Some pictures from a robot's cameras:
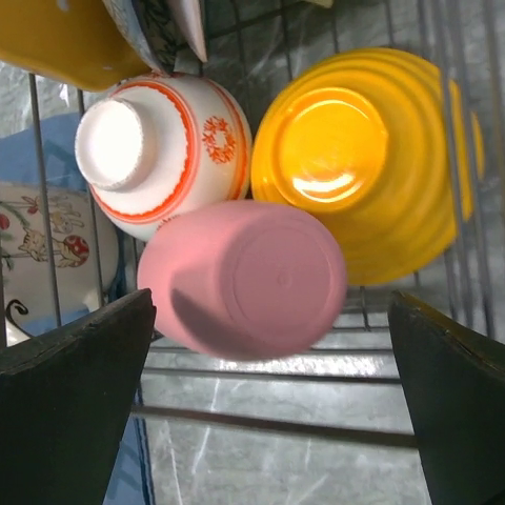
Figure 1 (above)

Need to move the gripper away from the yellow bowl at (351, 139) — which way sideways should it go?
left
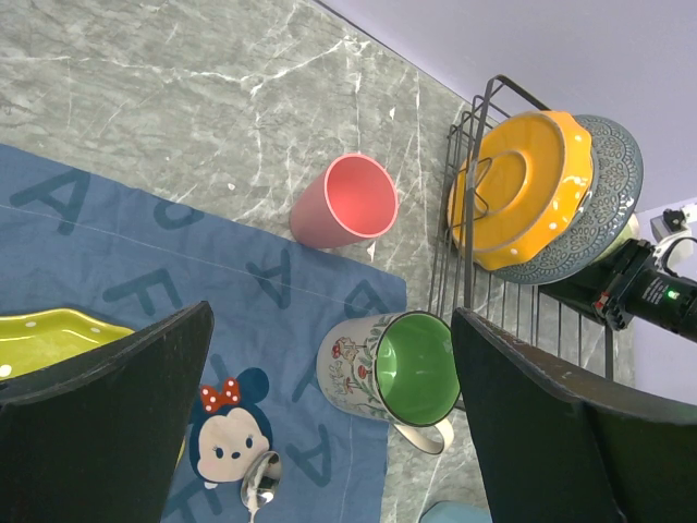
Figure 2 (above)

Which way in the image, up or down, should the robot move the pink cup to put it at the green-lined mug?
down
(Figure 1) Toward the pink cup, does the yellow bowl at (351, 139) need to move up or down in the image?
down
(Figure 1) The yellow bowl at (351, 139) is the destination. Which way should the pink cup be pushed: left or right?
right
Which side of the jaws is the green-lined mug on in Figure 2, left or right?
right
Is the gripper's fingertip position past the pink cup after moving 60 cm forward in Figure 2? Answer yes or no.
yes
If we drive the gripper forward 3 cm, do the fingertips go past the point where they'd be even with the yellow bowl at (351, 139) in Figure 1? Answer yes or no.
no
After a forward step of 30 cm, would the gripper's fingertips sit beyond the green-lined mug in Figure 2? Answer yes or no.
yes
